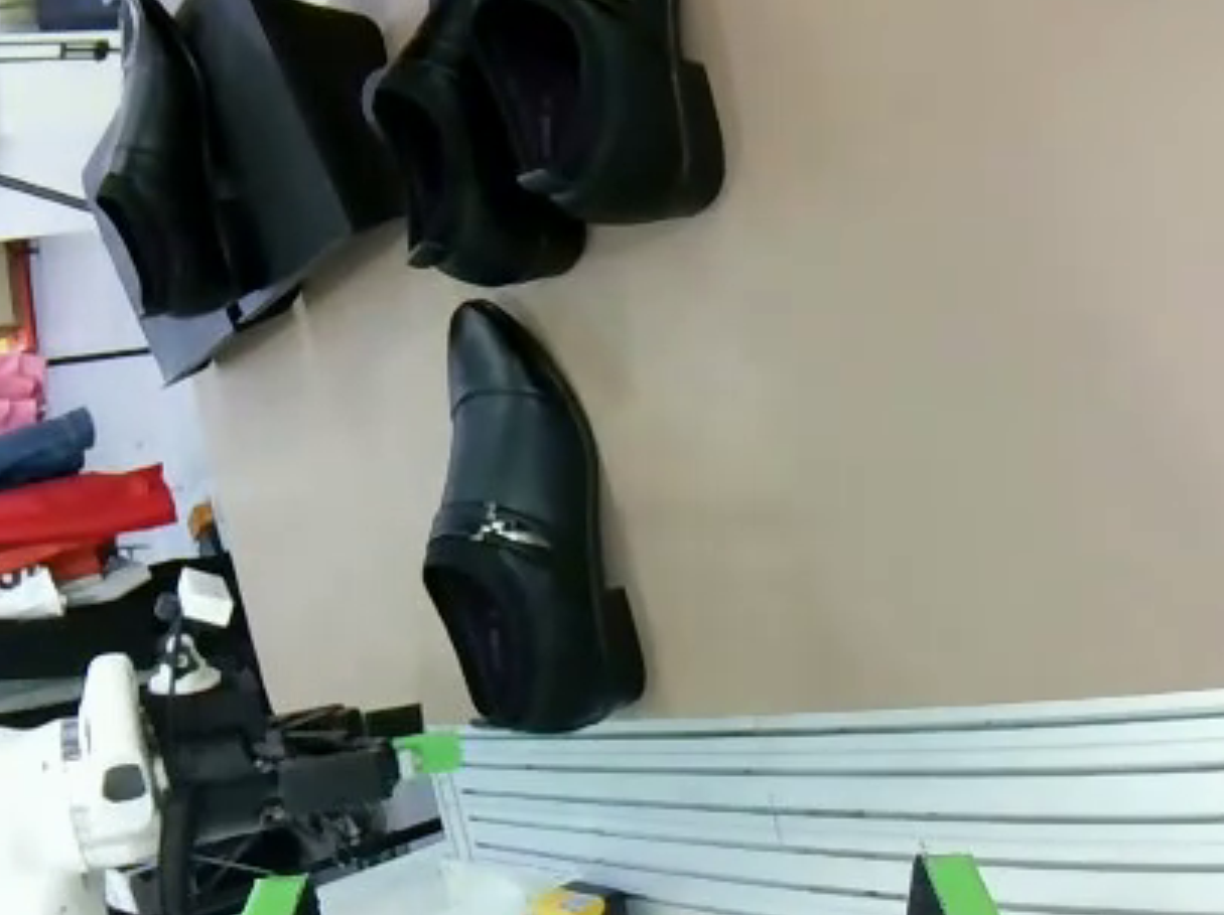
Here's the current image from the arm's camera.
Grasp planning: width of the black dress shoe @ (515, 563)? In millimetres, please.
102 mm
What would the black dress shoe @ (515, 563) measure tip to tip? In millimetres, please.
267 mm
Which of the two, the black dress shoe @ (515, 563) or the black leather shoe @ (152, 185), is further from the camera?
the black leather shoe
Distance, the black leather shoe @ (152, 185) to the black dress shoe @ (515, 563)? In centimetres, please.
41.4 cm
